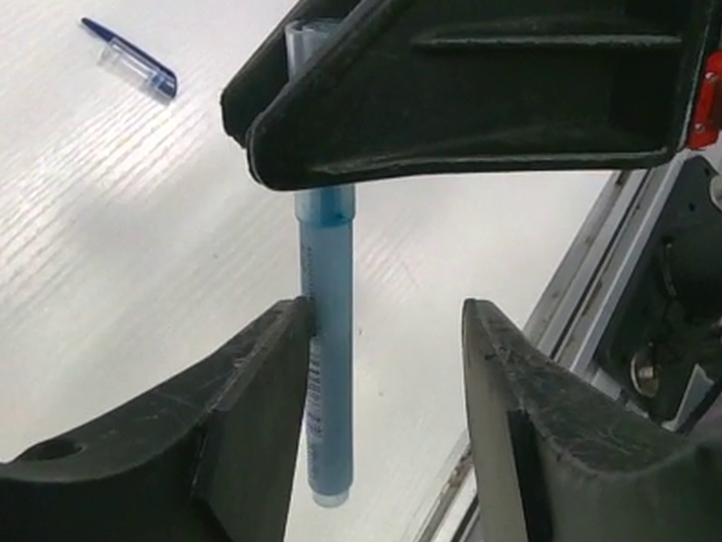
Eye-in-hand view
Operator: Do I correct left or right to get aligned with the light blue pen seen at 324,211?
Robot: left
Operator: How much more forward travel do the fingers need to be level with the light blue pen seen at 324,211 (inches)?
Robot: 0.3
